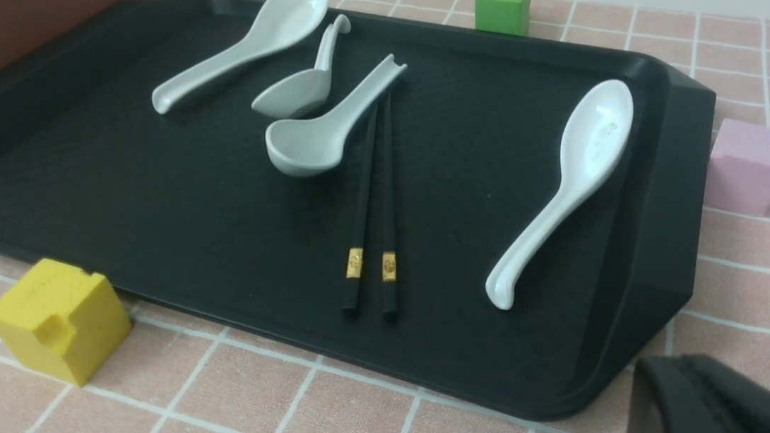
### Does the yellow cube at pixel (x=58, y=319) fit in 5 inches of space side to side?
Yes

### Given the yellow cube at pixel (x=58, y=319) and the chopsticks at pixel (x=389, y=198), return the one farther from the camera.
The chopsticks lies farther out.

